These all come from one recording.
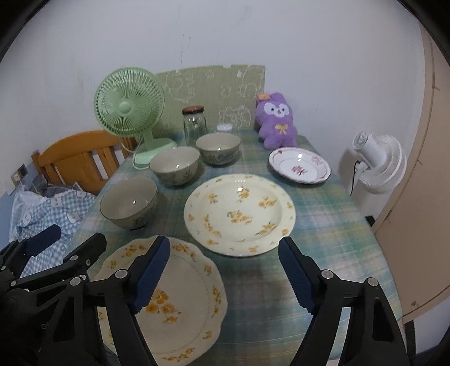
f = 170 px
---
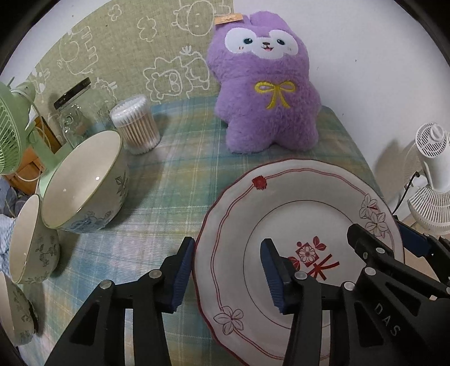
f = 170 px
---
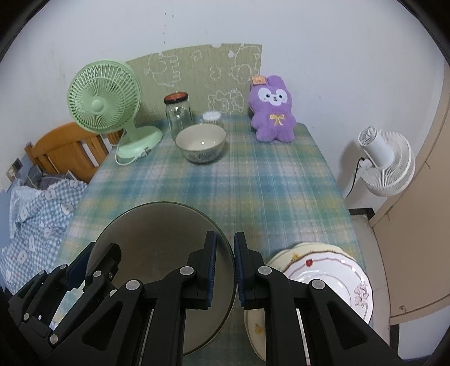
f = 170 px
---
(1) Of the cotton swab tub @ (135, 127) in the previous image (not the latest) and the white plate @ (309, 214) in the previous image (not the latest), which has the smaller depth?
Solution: The white plate.
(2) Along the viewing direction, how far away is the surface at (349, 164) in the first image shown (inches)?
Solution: 29.1 inches.
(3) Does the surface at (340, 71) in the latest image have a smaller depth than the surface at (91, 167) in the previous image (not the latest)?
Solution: No.
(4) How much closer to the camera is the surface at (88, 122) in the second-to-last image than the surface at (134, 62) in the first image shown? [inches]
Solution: 6.1 inches.
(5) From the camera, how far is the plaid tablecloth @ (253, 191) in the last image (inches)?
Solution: 14.4 inches.
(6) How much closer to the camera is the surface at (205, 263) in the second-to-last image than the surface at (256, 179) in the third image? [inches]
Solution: 11.1 inches.
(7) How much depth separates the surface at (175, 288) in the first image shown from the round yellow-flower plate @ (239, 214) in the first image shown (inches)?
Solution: 4.3 inches.
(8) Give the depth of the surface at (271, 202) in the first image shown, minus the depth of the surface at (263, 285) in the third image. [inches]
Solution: 10.5 inches.
